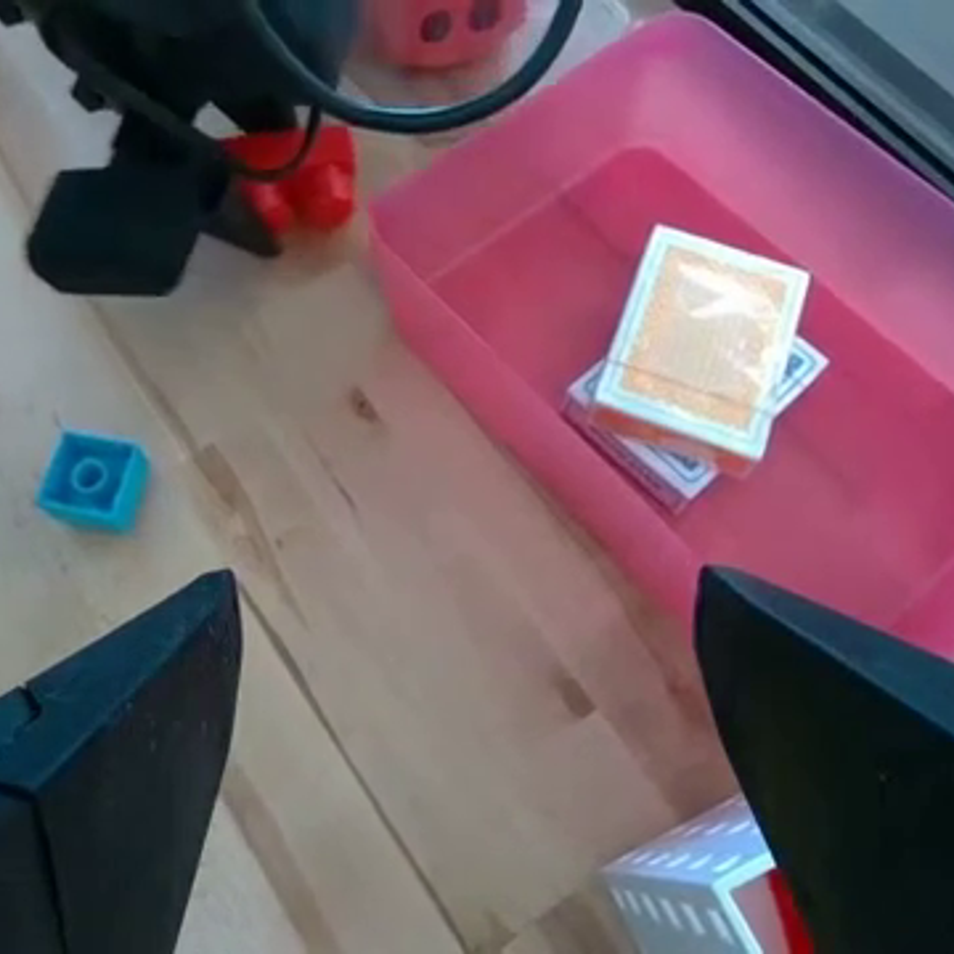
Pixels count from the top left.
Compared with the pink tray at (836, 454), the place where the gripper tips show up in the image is lower.
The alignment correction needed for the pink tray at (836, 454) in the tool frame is 16.9 centimeters right and 6.2 centimeters down.
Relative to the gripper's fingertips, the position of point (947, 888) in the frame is lower.
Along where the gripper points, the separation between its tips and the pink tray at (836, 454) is 24.5 centimeters.
